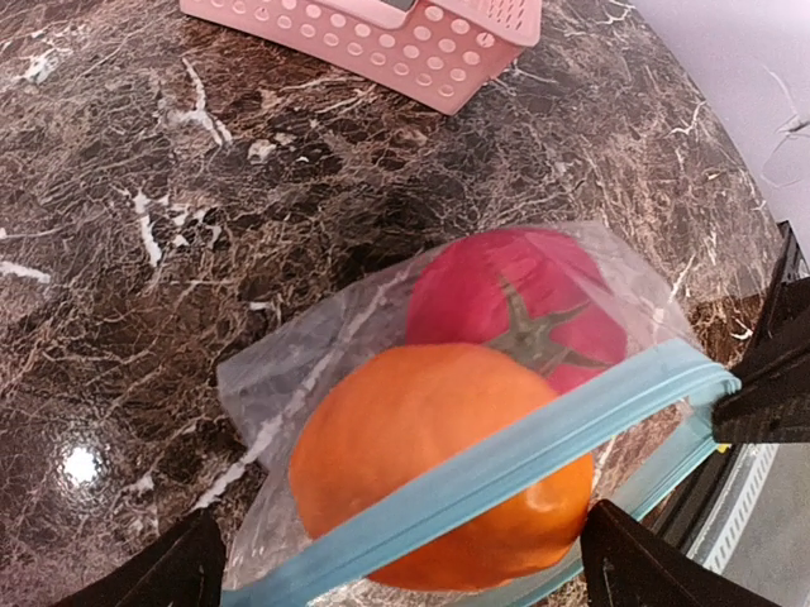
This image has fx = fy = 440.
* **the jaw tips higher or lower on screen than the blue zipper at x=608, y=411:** lower
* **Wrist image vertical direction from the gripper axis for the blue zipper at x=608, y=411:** up
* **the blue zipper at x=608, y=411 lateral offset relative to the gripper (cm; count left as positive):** -3.4
